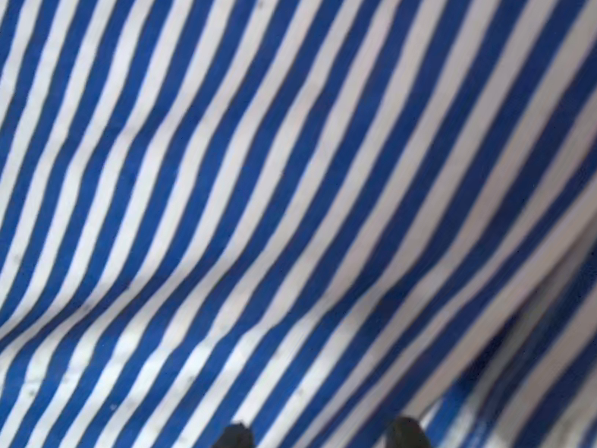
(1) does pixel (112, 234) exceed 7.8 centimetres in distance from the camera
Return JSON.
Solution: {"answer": true}
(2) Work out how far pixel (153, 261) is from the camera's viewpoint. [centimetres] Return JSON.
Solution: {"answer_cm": 13.6}
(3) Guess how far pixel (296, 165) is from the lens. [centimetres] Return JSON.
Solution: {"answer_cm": 12.0}
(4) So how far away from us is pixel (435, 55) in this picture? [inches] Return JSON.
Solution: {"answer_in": 4.2}
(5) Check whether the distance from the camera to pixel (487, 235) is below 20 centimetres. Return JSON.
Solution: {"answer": true}
